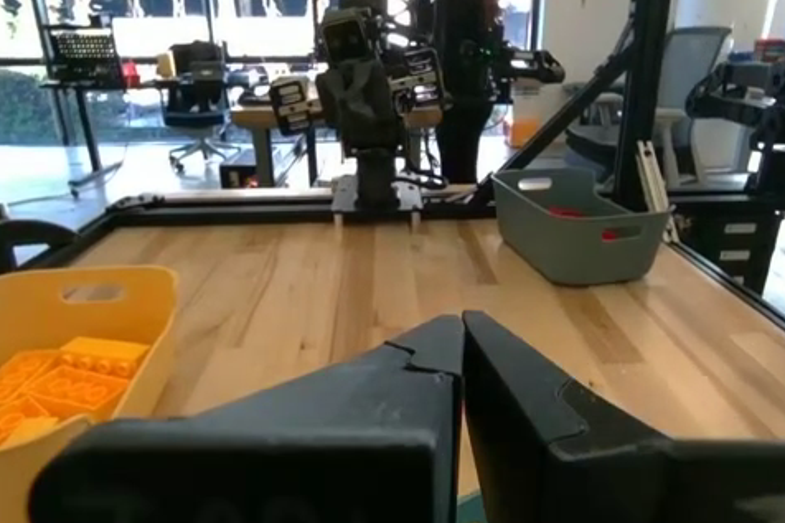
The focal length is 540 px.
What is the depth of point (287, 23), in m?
3.980
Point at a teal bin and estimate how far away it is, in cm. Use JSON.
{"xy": [589, 243], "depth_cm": 52.2}
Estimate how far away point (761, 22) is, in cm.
381.0
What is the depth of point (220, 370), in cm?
41.6
